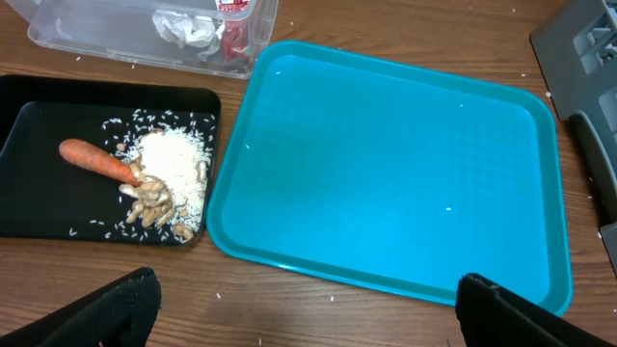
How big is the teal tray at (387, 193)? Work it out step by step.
Physical size ≈ 40.9 cm
Edges: (229, 142), (564, 214)
Size in pixels = √((564 − 229)² + (214 − 142)²) = 343 px
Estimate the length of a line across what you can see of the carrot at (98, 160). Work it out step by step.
Physical size ≈ 8.6 cm
Edges: (59, 145), (132, 174)
Size in pixels = √((132 − 59)² + (174 − 145)²) = 79 px
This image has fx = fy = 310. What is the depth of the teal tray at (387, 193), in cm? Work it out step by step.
Distance from the camera = focal length × physical size / size in pixels = 310 × 40.9 / 343 = 37.0 cm
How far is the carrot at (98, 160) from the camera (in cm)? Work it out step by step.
Distance from the camera = focal length × physical size / size in pixels = 310 × 8.6 / 79 = 33.7 cm
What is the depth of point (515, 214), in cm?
38.0
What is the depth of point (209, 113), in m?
0.400
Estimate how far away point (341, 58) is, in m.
0.438
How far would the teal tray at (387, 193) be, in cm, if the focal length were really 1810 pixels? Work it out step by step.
Distance from the camera = focal length × physical size / size in pixels = 1810 × 40.9 / 343 = 215.8 cm
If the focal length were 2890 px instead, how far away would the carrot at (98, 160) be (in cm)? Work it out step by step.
Distance from the camera = focal length × physical size / size in pixels = 2890 × 8.6 / 79 = 314.6 cm
